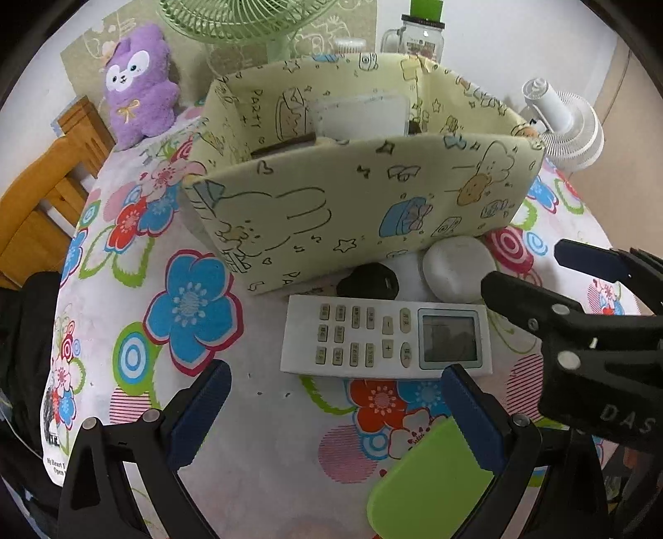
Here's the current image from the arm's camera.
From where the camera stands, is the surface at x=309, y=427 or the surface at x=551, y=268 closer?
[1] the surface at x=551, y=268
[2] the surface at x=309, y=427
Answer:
[2] the surface at x=309, y=427
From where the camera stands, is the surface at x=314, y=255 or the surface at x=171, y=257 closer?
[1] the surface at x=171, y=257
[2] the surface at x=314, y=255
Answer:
[2] the surface at x=314, y=255
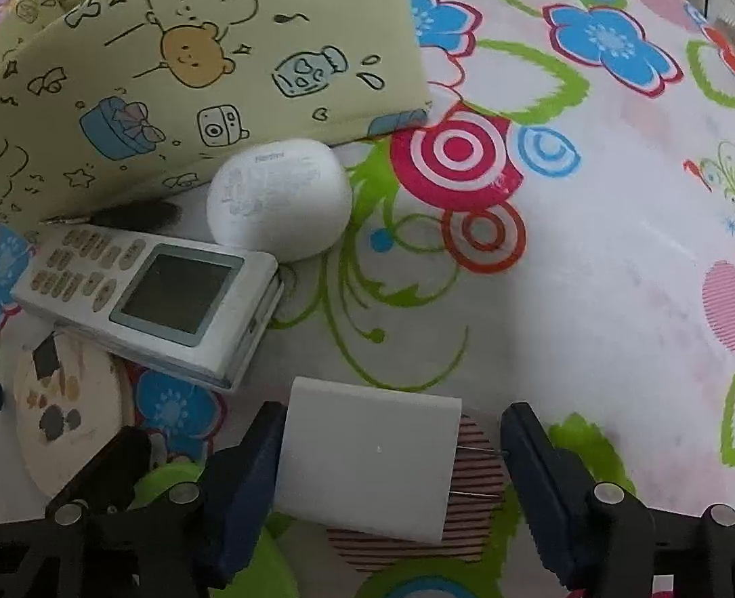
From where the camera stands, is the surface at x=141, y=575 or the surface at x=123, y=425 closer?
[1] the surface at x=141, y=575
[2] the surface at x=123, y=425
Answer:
[1] the surface at x=141, y=575
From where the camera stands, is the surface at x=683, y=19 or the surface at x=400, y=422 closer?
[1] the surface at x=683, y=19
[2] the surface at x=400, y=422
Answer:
[2] the surface at x=400, y=422
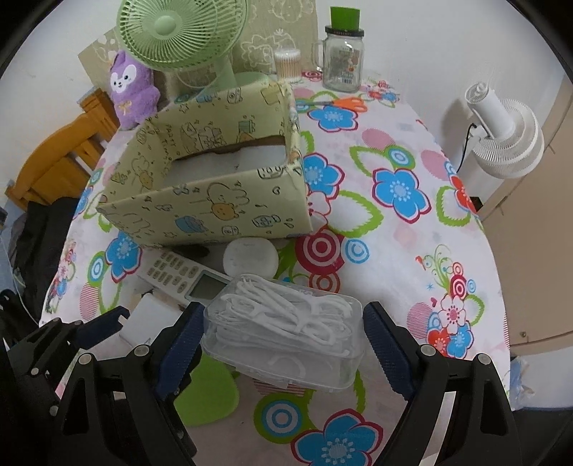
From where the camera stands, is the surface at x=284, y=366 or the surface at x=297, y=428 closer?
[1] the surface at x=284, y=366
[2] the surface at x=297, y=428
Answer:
[1] the surface at x=284, y=366
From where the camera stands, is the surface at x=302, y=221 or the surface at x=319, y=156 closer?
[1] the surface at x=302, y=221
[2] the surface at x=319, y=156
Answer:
[1] the surface at x=302, y=221
